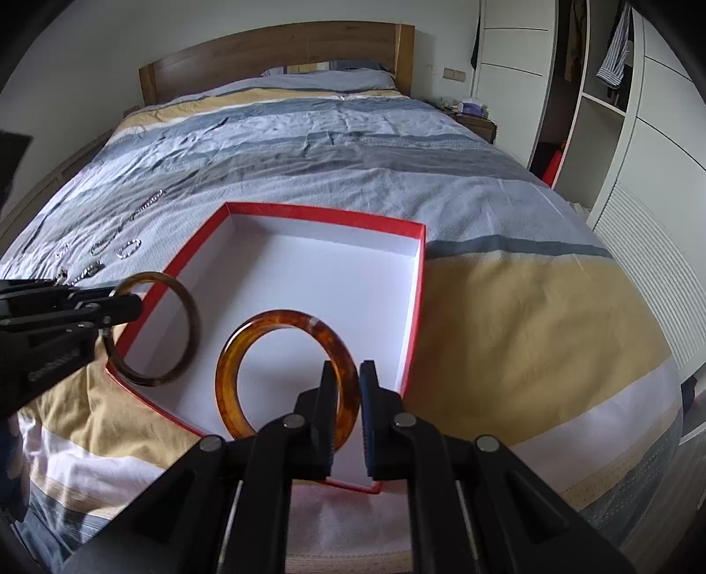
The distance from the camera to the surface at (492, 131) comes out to 128.4 cm.
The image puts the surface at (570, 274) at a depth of 23.2 cm.
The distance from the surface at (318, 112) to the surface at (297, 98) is 43.0 cm.
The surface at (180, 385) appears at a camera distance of 17.1 cm.
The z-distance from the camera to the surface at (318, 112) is 70.6 cm.
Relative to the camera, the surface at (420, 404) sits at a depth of 16.0 cm.
